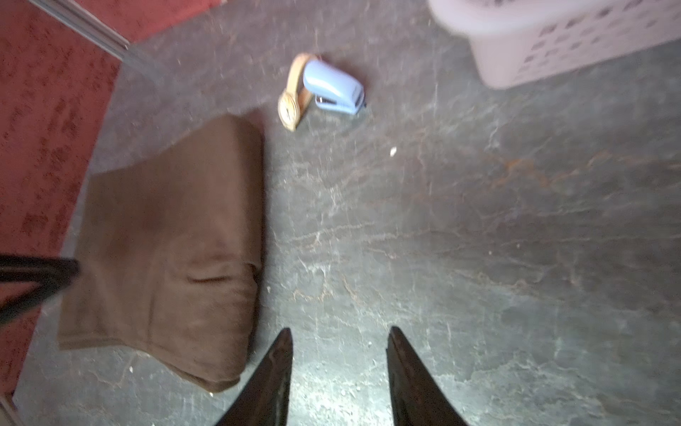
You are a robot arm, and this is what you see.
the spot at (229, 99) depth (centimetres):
35
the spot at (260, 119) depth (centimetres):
31
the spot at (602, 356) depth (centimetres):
14
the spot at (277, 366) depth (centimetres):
8
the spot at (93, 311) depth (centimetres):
31
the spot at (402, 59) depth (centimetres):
24
